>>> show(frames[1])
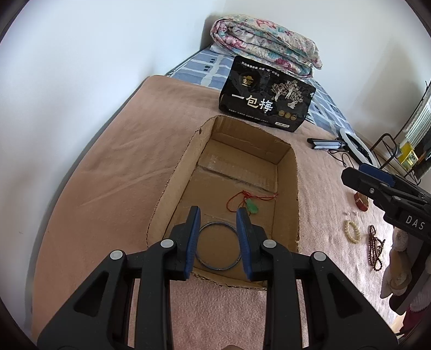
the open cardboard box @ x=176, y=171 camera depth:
20.9 centimeters
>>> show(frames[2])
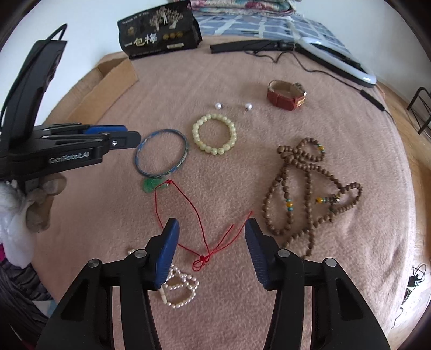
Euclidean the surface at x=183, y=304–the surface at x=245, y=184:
13.5 centimeters
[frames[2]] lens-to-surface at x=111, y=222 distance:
16.6 centimeters
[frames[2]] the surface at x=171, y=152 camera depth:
19.3 centimeters
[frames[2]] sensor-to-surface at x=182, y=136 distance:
19.9 centimeters
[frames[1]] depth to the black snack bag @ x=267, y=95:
36.8 centimeters
